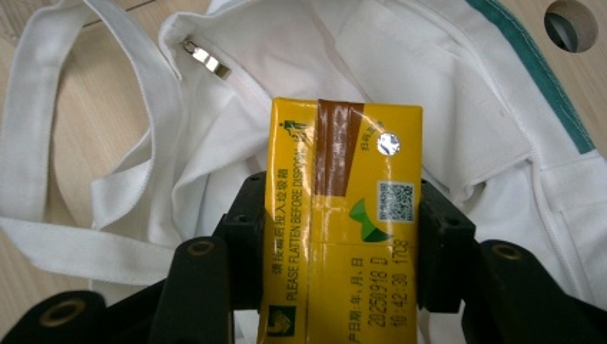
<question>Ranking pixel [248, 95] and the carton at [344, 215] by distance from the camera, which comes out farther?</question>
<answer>pixel [248, 95]</answer>
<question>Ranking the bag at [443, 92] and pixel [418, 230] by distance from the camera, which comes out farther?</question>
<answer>bag at [443, 92]</answer>
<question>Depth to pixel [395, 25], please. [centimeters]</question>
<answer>19.5</answer>
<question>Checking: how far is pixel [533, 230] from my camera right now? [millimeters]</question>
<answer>182</answer>
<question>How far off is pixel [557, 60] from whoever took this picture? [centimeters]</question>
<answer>25.5</answer>
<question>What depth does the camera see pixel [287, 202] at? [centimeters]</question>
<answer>7.2</answer>
